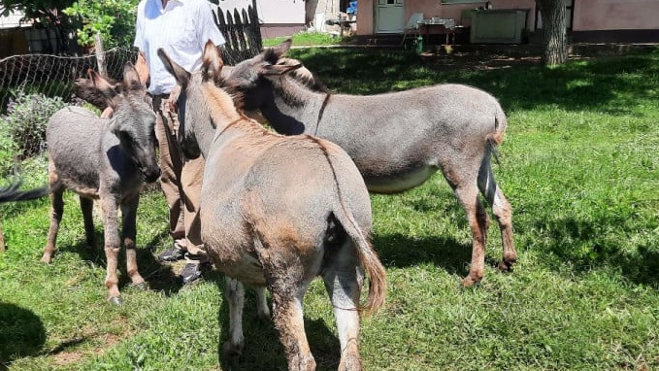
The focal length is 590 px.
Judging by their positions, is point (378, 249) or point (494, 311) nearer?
point (494, 311)

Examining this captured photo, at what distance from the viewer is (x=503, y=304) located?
4.38m

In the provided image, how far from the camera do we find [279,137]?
10.8 feet

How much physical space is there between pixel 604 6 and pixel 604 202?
45.6 feet

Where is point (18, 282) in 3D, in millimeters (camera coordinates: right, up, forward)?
(-2589, -809, 4676)

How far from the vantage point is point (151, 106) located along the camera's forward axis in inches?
177

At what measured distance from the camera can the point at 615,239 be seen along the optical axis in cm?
517

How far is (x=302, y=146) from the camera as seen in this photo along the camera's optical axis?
302 cm

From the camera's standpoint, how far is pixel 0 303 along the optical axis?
4.30m

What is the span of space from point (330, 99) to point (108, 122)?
1874mm

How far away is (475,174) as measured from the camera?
15.7 ft

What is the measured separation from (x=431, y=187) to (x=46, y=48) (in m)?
9.81

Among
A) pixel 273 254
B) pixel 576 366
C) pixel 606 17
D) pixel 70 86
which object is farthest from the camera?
pixel 606 17

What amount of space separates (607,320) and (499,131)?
1559 millimetres

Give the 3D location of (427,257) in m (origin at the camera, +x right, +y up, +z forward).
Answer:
(0.83, -0.62, 5.21)

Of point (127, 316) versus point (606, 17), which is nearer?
point (127, 316)

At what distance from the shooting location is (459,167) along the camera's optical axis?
474 cm

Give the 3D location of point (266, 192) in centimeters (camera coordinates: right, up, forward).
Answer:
(-31, -4, 286)

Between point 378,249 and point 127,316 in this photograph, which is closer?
point 127,316

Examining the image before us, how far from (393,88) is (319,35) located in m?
11.7

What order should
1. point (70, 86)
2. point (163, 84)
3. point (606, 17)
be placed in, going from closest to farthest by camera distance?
point (163, 84) → point (70, 86) → point (606, 17)

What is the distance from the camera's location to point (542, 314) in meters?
4.20

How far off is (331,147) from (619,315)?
7.93ft
